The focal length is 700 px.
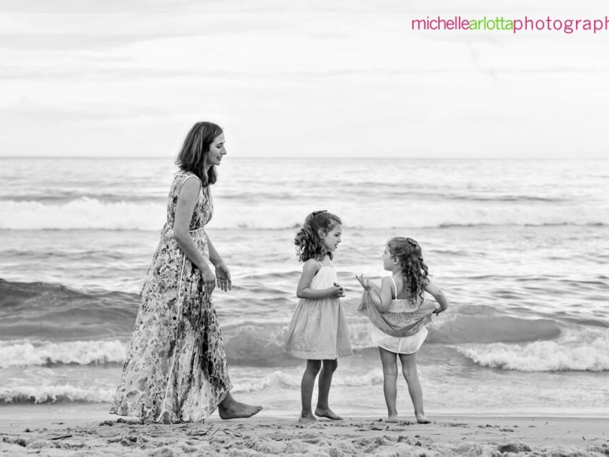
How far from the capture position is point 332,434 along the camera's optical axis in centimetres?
384

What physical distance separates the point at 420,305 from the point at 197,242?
1494 mm

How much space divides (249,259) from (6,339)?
5.72 meters

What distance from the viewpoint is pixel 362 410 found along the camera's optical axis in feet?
17.8

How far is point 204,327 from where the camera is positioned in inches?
166

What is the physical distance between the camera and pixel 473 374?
663 centimetres

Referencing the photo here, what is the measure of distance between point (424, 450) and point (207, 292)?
60.9 inches

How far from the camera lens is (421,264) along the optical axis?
14.8ft

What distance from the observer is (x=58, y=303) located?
922 centimetres

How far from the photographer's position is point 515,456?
10.7 ft

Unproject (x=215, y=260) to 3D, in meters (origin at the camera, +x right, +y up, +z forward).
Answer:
(-0.56, -0.20, 4.40)

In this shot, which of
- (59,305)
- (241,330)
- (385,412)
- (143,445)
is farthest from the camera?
(59,305)

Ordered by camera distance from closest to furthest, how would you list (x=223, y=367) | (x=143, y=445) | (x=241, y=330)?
(x=143, y=445) → (x=223, y=367) → (x=241, y=330)

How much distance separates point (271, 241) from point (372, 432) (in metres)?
11.8

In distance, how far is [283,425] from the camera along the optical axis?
167 inches

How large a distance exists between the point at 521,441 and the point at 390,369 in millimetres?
983

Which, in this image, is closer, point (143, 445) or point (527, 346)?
point (143, 445)

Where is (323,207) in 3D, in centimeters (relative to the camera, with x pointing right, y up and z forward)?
(63, 69, 2347)

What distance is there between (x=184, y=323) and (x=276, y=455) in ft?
3.88

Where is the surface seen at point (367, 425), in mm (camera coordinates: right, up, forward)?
(375, -1182, 4213)

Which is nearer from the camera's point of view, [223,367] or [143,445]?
[143,445]

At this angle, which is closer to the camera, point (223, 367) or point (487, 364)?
point (223, 367)

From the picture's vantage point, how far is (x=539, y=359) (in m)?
6.90
